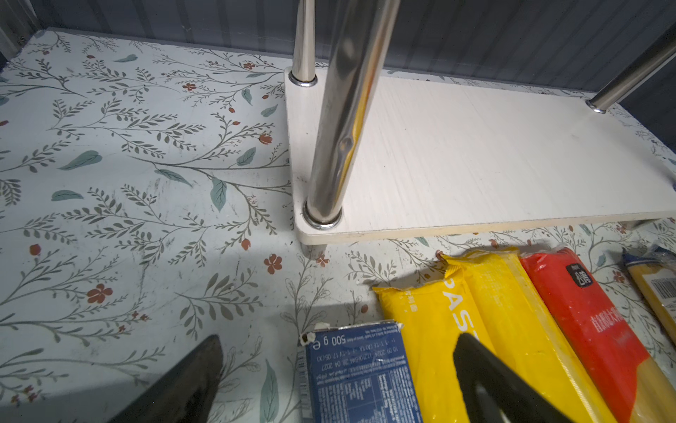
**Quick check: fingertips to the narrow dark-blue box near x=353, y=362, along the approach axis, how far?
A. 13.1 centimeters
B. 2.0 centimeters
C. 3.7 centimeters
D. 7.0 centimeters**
C. 3.7 centimeters

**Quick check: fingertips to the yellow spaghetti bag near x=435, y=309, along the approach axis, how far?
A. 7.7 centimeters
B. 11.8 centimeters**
A. 7.7 centimeters

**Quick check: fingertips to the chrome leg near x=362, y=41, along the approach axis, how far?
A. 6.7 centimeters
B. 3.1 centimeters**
B. 3.1 centimeters

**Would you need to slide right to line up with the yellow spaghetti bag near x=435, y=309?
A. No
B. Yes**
B. Yes

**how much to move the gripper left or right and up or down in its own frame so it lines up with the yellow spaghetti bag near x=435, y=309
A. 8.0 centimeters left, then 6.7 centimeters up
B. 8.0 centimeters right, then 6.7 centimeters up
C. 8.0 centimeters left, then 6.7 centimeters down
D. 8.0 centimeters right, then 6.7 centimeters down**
D. 8.0 centimeters right, then 6.7 centimeters down

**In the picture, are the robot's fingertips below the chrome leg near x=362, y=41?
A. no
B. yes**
B. yes

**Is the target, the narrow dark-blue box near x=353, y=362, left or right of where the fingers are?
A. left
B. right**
B. right

